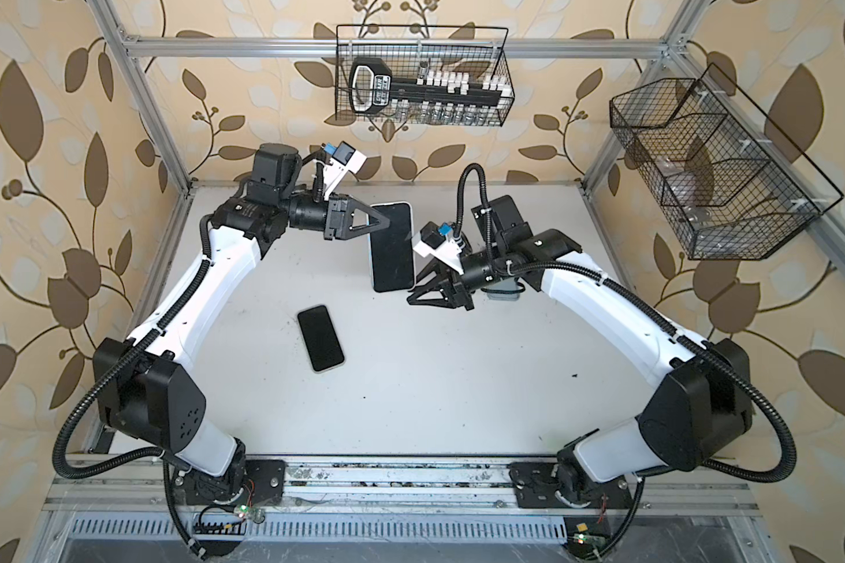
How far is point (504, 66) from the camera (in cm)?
88.2
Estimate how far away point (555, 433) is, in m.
0.80
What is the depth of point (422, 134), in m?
1.13
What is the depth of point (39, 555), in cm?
69.5
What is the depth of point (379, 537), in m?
0.71
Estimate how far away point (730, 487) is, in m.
0.76
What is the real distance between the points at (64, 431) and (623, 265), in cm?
119.5
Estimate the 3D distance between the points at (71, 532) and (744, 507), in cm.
114.9
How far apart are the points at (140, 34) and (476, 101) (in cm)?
74.1
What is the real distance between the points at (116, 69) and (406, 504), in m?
1.07
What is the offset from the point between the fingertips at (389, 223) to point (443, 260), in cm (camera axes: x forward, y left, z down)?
-0.9, -8.4, 5.7
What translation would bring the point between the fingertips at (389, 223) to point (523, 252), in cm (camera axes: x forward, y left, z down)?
-8.7, -17.8, 4.0
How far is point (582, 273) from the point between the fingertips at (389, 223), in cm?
27.7
